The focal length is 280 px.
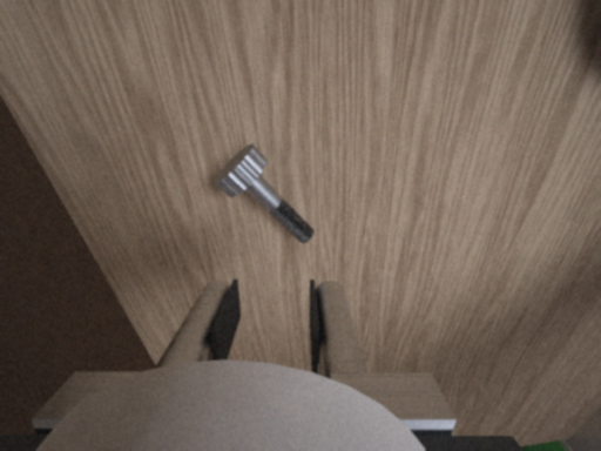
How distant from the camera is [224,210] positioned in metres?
0.235

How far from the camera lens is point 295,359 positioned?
0.352m

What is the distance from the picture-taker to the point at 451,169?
0.776ft

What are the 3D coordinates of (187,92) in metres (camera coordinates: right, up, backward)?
(-0.075, 0.088, -0.187)

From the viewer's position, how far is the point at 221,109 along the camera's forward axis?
194mm

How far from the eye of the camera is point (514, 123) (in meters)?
0.221

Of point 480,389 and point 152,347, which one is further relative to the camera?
point 480,389

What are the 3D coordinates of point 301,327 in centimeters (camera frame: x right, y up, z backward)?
(0.1, -11.5, -32.1)

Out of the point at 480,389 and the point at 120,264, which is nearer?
the point at 120,264

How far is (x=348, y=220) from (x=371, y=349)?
0.648 ft

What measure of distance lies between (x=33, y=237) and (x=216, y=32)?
1.448 metres

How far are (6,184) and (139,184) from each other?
49.96 inches

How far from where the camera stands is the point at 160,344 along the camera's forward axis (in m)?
0.312

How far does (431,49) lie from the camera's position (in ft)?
0.619

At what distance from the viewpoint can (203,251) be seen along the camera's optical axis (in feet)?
0.833

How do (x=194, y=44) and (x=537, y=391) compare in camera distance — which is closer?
(x=194, y=44)

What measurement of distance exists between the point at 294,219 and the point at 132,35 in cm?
15.2

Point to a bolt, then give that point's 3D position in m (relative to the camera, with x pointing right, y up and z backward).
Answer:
(261, 190), at (-0.028, 0.024, -0.200)
